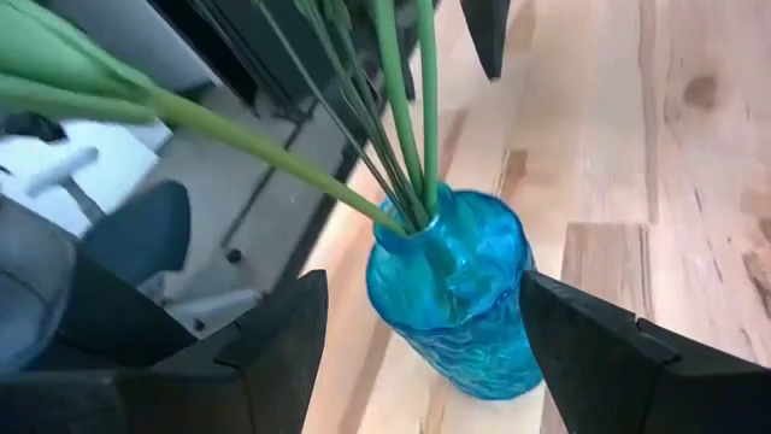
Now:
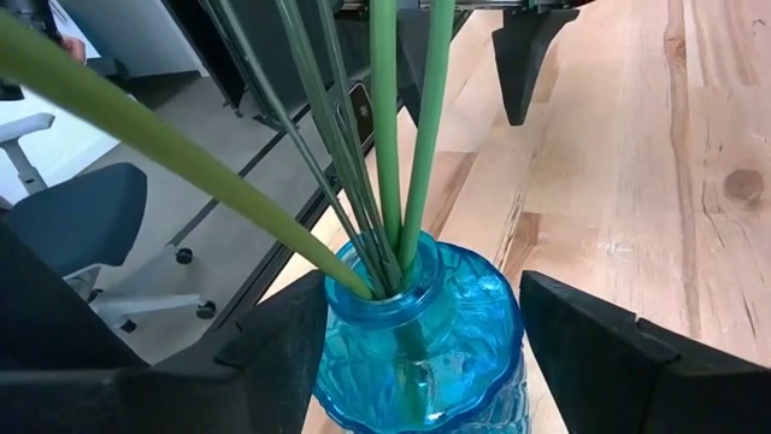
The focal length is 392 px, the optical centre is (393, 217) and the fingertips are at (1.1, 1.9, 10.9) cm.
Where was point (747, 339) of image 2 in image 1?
[695, 216]
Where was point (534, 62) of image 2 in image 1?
[499, 20]
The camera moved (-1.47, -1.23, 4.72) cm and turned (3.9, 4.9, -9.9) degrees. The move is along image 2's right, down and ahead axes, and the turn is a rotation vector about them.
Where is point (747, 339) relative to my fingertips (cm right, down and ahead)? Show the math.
Match in image 1: (695, 216)
Lens distortion: small
With the camera's turn undone = (695, 216) rotated by (-3.9, -4.9, 9.9) degrees = (640, 288)
Disparity in x = 640 - 747 = -107 px
Pixels from centre = 640 - 393 = 247 px
Depth = (focal length * move right - pixels from centre * move ahead) / disparity = (392 * (-1.47) - 247 * 4.72) / (-107) = (-576.24 - 1165.84) / (-107) = -1742.08 / (-107) = 16.3 cm
Right of the camera ~ 14.9 cm
Down from the camera ~ 5.2 cm
Offset = (right, down, depth) - fingertips = (14.9, 5.2, 16.3) - (1.1, 1.9, 10.9) = (13.8, 3.3, 5.4) cm
Between the fingers? no
